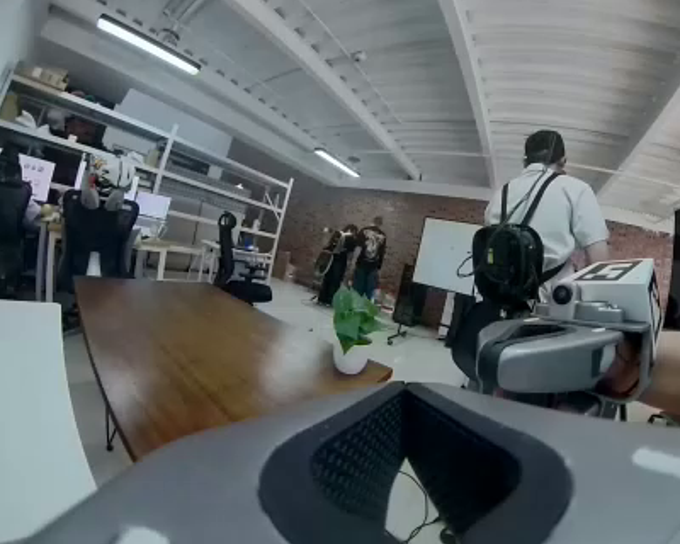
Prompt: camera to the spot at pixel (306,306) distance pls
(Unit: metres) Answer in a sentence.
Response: The spot at pixel (306,306) lies at roughly 3.87 metres from the camera.

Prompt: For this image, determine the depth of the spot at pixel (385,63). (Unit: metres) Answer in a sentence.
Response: The spot at pixel (385,63) lies at roughly 2.07 metres from the camera.

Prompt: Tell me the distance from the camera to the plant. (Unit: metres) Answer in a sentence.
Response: Along the camera's viewing axis, the plant is 0.57 metres out.

